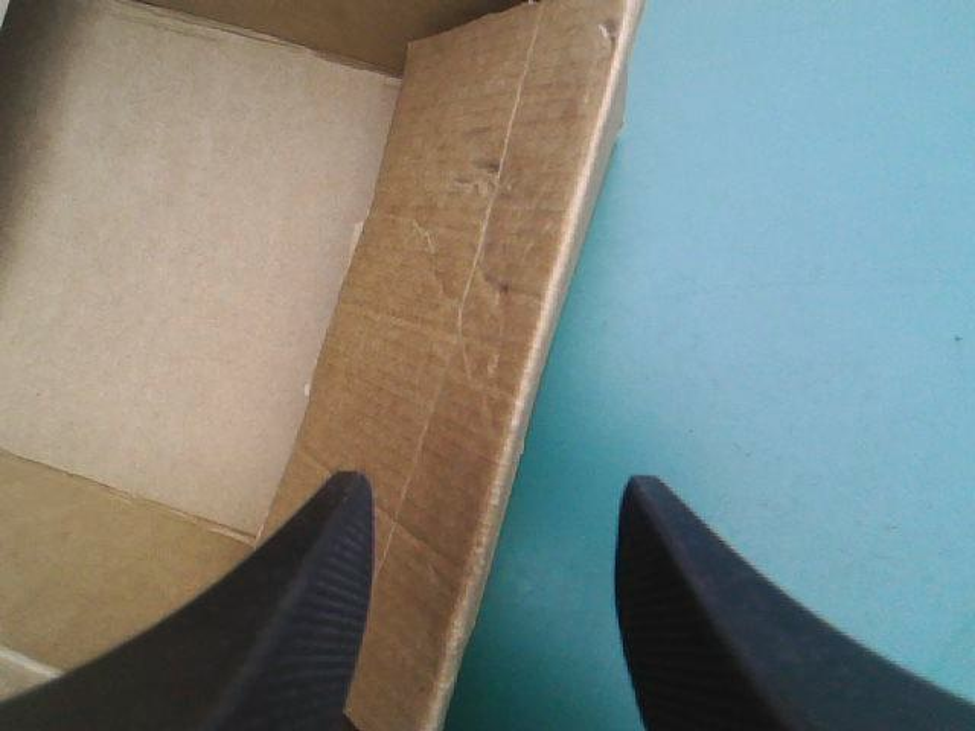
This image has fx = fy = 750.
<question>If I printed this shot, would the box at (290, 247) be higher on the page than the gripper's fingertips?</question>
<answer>yes</answer>
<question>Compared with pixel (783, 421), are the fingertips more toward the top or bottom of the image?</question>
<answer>bottom</answer>
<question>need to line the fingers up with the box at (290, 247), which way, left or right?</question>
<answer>left</answer>
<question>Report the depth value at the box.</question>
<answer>27.5 cm</answer>
